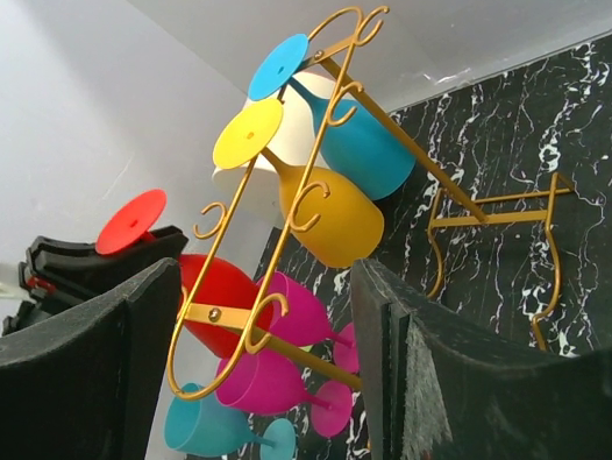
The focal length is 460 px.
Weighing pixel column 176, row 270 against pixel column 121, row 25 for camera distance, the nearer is pixel column 176, row 270.
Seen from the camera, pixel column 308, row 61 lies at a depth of 0.39 m.
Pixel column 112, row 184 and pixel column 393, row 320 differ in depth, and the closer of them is pixel column 393, row 320.
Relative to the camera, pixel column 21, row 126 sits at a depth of 0.72 m.
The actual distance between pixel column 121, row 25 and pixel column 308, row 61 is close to 0.62 m.
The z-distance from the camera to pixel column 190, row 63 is 0.92 m.
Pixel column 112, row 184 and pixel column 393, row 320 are 0.80 m apart.
